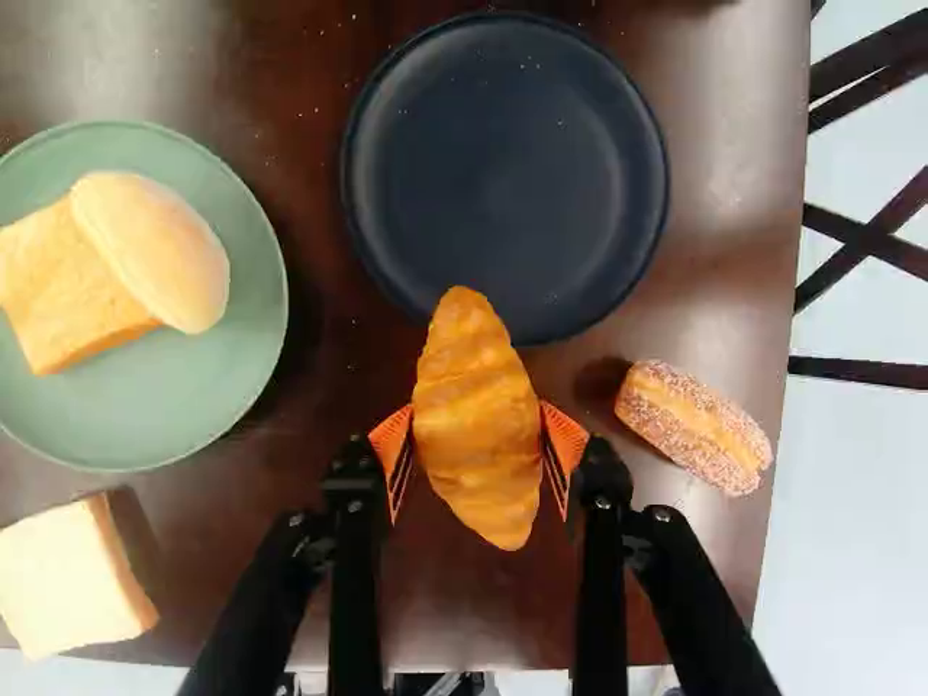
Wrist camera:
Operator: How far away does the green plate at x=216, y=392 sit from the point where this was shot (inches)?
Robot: I'd say 10.5 in.
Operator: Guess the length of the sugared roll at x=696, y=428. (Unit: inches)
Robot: My estimate is 5.0 in.
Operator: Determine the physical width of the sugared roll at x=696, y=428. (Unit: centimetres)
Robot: Somewhere near 5.9 cm.
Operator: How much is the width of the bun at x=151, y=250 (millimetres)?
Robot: About 63 mm.
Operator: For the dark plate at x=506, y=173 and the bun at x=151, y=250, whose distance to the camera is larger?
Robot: The farther one is the dark plate.
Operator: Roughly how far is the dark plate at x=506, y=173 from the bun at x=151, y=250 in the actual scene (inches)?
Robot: 9.9 in
